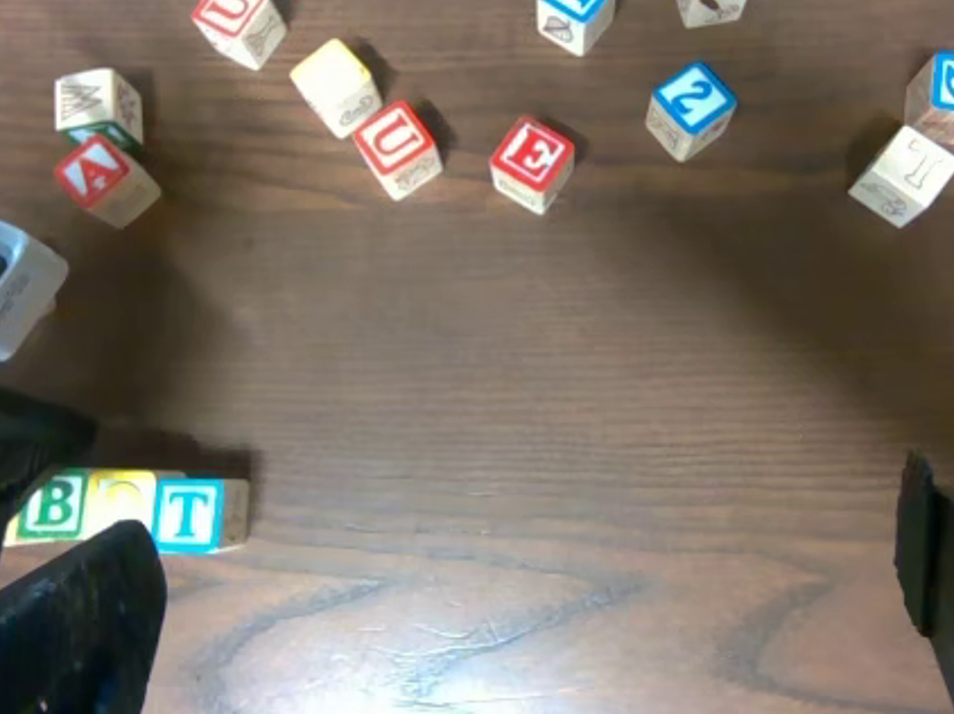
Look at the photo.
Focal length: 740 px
how far to the yellow-topped cube seen at <123, 500> from the fingertips
Reply in plain English.
Answer: Straight-line range from the fingertips to the yellow-topped cube seen at <123, 500>: 11.0 inches.
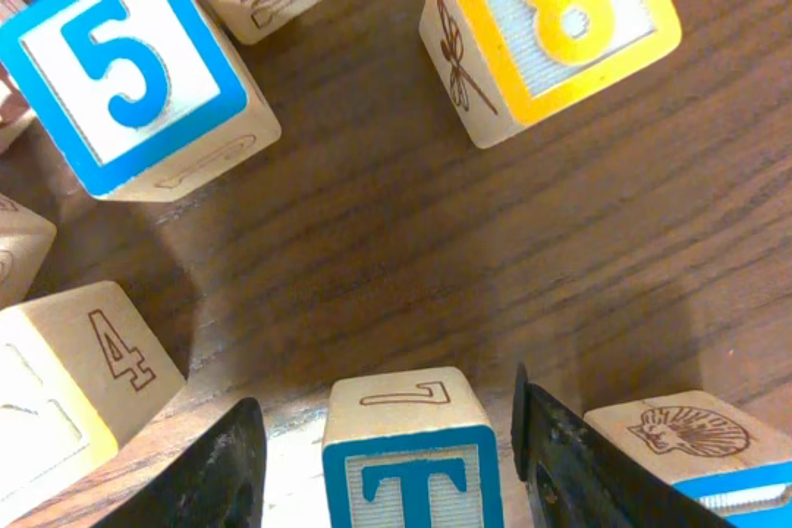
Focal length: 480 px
how far to the shell cube seen at <701, 439> from the fingertips
Reply in plain English.
Answer: Straight-line range from the fingertips to the shell cube seen at <701, 439>: 2.5 inches.
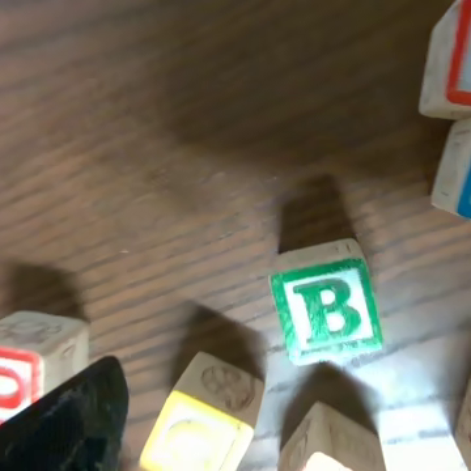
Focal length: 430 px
how far to the yellow-topped cube seen at <194, 425> from the fingertips
Reply in plain English.
Answer: Straight-line range from the fingertips to the yellow-topped cube seen at <194, 425>: 2.4 inches.
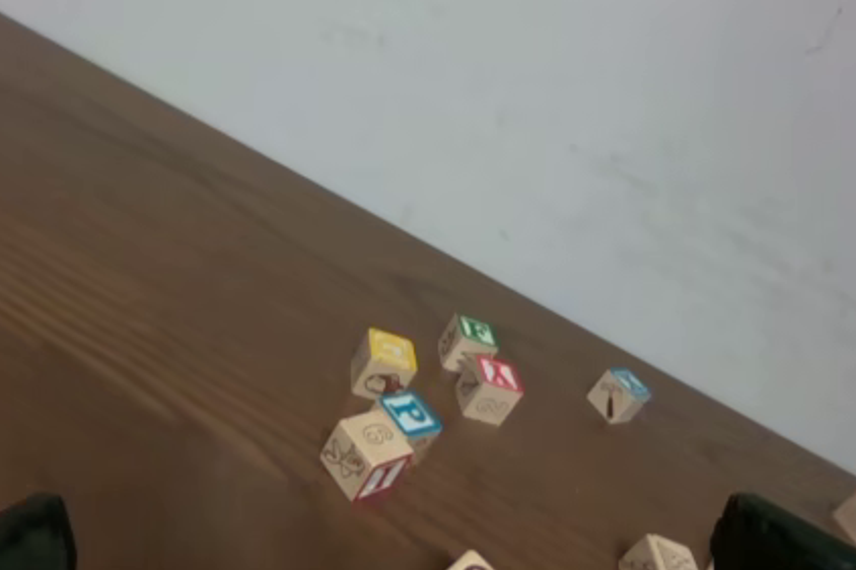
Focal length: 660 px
how far to the loose cubes seen at <404, 420> from the fingertips
Reply in plain English.
Answer: Straight-line range from the fingertips to the loose cubes seen at <404, 420>: 10.0 inches.
